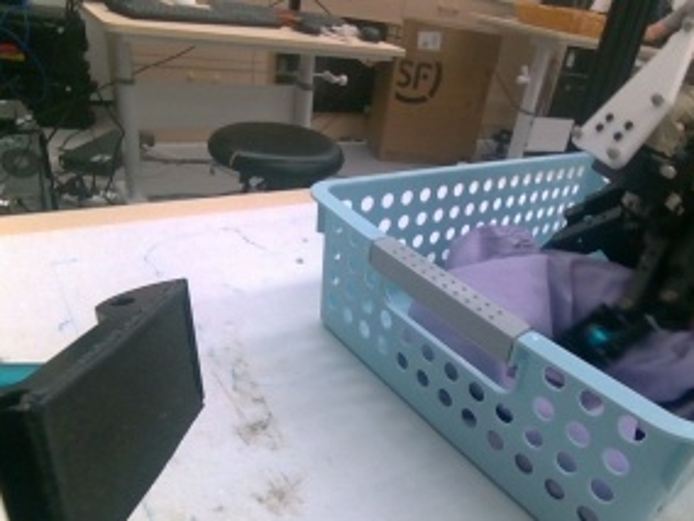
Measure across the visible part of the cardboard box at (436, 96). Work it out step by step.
Real size ≈ 56.3 cm
Edges: (378, 86), (486, 106)
Size in the image = √((486 − 378)² + (106 − 86)²) = 110 px
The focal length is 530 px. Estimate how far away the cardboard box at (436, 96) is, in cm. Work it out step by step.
Distance from the camera = focal length × real size ÷ size in the image = 530 × 56.3 ÷ 110 = 271.3 cm
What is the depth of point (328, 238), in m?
0.282
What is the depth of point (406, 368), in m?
0.259
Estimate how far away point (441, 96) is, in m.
2.627
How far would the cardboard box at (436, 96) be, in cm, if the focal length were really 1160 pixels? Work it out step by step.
Distance from the camera = focal length × real size ÷ size in the image = 1160 × 56.3 ÷ 110 = 593.7 cm
